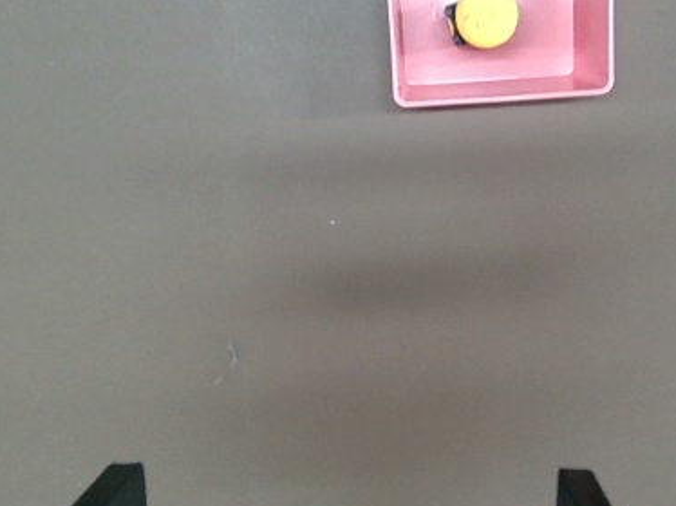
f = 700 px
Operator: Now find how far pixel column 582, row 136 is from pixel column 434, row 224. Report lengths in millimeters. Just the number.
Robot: 133
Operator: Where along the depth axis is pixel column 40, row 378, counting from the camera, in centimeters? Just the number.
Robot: 61
